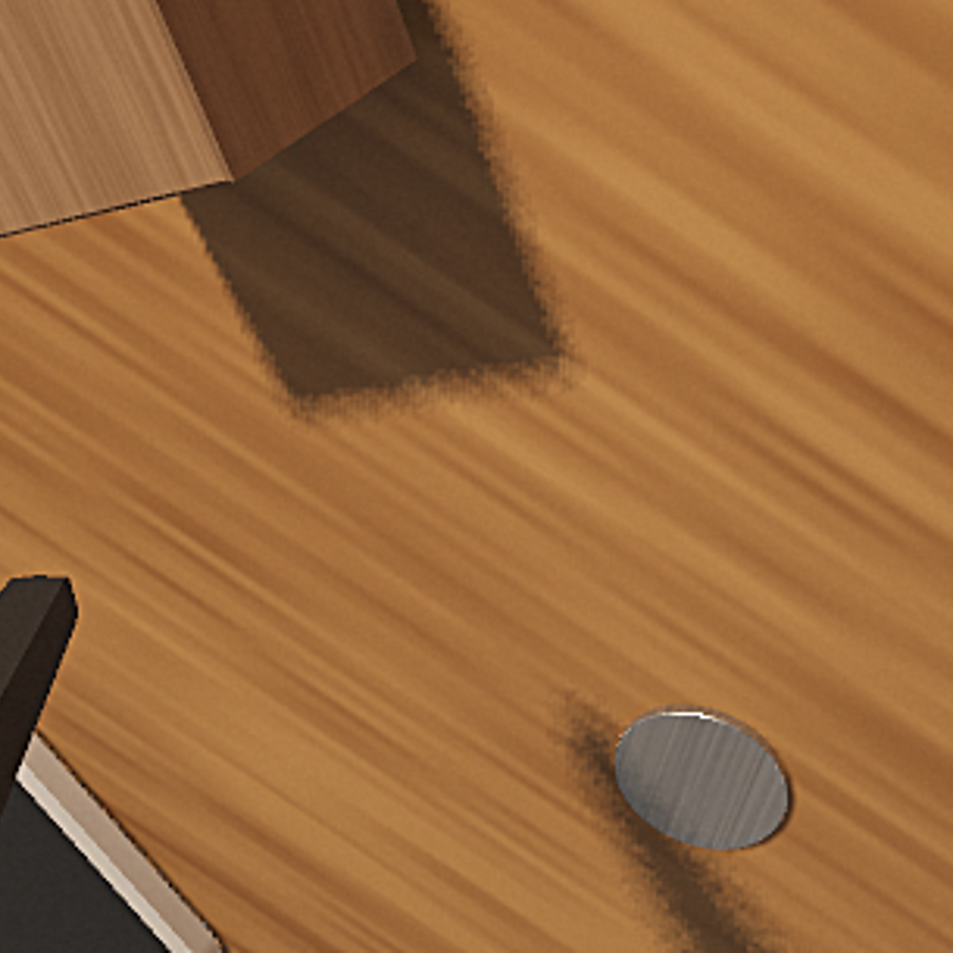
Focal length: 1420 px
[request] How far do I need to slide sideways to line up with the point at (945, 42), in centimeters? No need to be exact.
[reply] 3 centimeters right
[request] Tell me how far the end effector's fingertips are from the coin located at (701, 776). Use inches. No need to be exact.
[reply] 3 inches
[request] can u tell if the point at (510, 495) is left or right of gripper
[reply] Left
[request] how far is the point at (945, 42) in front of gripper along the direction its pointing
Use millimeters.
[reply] 46 millimeters
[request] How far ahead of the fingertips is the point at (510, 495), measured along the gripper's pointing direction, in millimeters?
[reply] 52 millimeters
